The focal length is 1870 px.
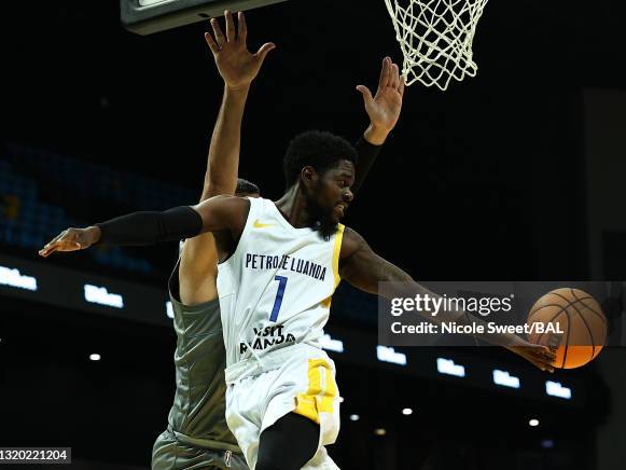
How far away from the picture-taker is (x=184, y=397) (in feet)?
21.2

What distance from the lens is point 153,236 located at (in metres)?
4.90

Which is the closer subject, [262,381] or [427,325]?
[262,381]

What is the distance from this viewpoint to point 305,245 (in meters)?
5.40

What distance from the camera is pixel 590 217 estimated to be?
84.6ft

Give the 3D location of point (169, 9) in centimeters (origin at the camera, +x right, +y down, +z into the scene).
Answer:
(-55, -87, 721)

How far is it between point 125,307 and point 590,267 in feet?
27.2

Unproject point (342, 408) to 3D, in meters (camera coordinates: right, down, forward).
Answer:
(0.37, 2.20, 23.76)

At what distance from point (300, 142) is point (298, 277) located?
20.3 inches

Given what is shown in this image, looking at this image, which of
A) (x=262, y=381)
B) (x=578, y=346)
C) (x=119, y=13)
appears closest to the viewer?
(x=262, y=381)

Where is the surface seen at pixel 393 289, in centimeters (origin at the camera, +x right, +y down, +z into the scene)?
(24, 16, 546)

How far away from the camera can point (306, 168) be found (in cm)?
556

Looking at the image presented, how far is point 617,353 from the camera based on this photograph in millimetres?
25462

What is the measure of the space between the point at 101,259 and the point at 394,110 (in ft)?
41.4

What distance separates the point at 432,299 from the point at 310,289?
0.35 metres

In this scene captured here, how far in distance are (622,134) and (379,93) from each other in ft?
61.9

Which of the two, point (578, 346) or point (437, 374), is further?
point (437, 374)

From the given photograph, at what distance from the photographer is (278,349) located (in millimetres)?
5216

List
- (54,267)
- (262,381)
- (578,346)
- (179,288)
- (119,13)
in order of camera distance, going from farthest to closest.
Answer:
(119,13), (54,267), (578,346), (179,288), (262,381)

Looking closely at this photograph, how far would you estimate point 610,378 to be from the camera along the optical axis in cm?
2541

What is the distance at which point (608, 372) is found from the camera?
83.5ft

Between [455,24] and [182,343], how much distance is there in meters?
3.50

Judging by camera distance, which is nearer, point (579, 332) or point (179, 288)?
point (179, 288)
